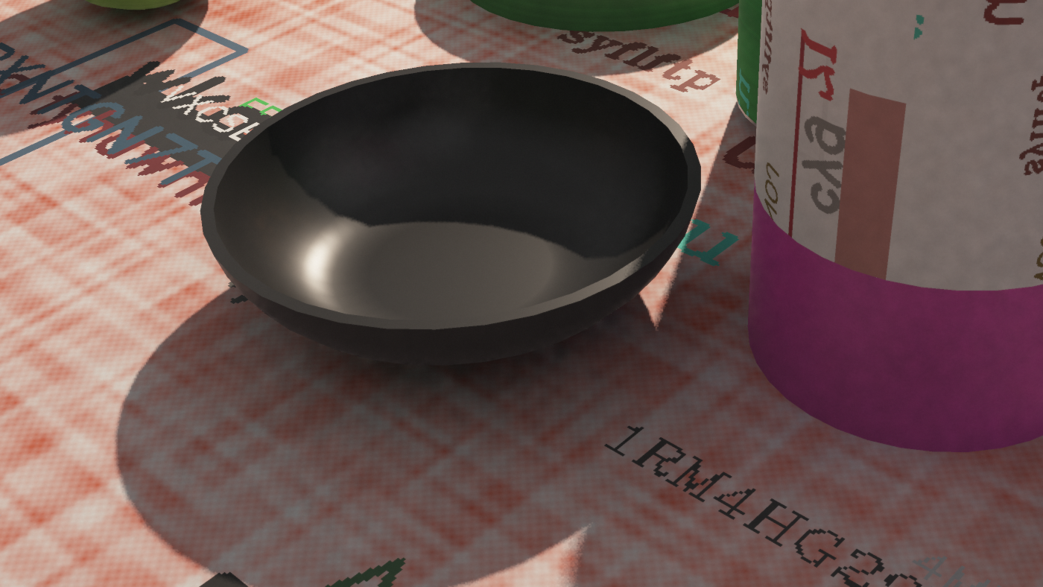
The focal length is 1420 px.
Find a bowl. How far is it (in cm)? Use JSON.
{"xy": [452, 210], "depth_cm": 35.8}
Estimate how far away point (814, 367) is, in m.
0.286
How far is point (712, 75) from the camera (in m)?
0.416
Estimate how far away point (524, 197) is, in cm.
35.9
